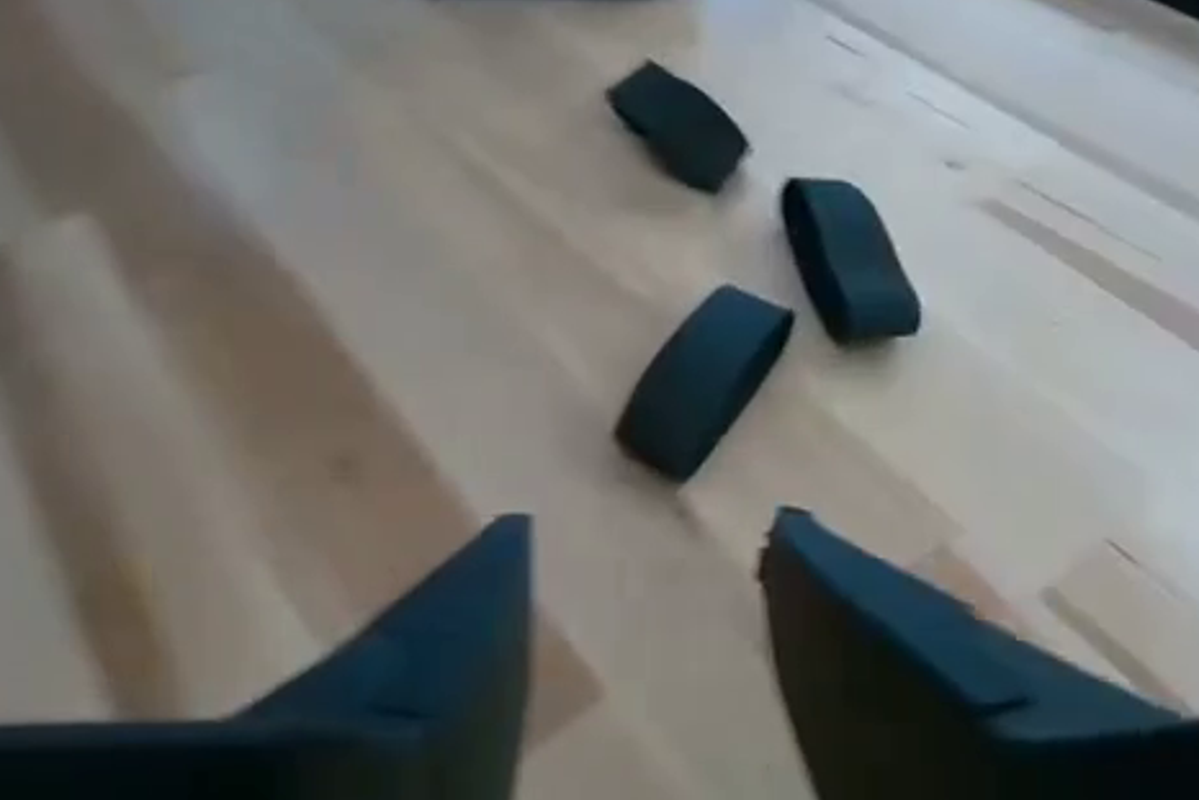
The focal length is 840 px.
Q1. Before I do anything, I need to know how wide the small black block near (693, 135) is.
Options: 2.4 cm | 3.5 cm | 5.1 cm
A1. 2.4 cm

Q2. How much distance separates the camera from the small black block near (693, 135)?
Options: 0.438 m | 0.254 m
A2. 0.254 m

